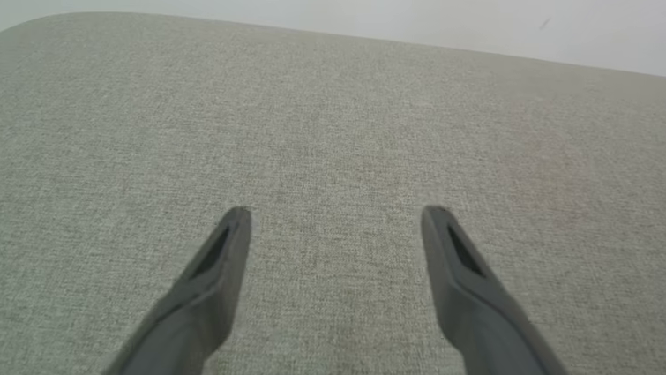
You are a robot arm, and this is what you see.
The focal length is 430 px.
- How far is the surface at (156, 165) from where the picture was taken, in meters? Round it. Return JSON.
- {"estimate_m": 0.22}
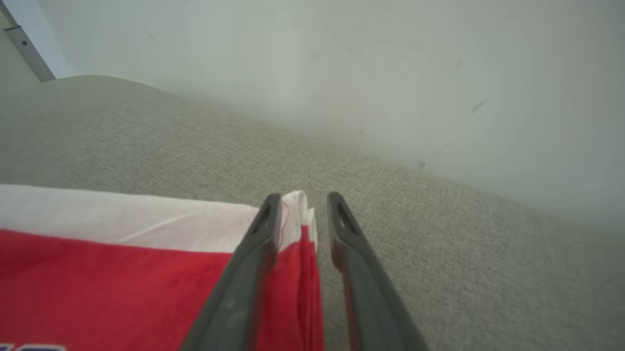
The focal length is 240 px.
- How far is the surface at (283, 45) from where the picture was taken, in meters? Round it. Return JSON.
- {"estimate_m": 0.30}
